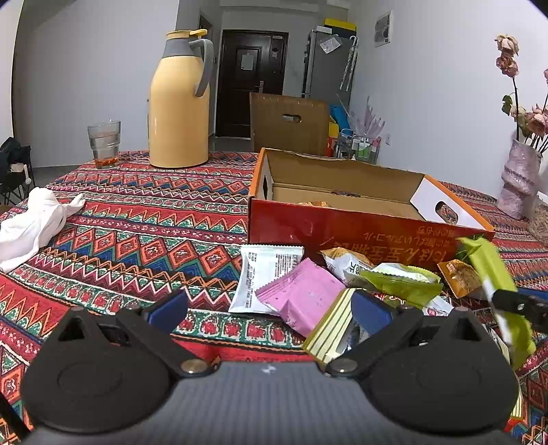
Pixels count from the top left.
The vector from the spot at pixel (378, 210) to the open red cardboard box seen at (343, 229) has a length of 219 millimeters.
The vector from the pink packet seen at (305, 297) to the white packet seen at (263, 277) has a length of 44 millimeters.
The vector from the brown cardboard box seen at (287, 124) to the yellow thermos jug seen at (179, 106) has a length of 740 millimeters.
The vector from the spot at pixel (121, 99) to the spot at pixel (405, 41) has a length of 2796 millimeters.
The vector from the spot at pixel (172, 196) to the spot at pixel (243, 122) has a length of 4510 millimeters.
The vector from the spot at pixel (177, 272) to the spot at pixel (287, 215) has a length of 121 millimeters.
